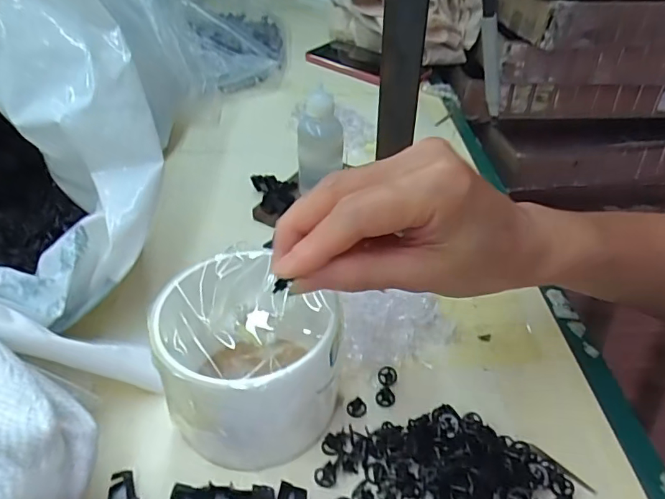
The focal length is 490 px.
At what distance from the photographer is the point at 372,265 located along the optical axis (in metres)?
0.209

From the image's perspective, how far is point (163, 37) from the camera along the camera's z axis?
495 millimetres

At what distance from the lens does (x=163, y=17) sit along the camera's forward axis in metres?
0.515

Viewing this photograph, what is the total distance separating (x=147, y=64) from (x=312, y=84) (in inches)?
8.14

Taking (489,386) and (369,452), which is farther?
(489,386)

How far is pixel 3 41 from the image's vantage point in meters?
0.260

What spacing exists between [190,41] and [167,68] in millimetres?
87

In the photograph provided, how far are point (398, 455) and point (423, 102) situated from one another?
44.6 cm

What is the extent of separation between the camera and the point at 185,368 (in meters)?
0.208

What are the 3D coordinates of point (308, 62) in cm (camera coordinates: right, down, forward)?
(-3.1, -24.6, 65.2)

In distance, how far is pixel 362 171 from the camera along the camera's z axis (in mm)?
206

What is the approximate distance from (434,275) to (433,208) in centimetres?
3.5

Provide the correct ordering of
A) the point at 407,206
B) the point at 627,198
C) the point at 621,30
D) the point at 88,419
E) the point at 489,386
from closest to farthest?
the point at 407,206 < the point at 88,419 < the point at 489,386 < the point at 621,30 < the point at 627,198

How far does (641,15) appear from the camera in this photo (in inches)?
21.44

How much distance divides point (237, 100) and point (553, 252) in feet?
1.425

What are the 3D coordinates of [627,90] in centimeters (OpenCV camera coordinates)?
(38.1, -20.5, 61.8)

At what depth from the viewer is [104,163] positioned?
0.910 ft

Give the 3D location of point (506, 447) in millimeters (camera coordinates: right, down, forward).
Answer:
(87, 99, 244)

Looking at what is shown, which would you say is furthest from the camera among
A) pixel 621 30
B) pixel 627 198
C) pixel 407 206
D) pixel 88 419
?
pixel 627 198

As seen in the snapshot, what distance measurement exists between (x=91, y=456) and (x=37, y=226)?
0.180 meters

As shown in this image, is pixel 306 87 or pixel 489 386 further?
pixel 306 87

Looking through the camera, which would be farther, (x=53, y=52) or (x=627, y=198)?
(x=627, y=198)

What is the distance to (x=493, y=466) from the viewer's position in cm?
23.3
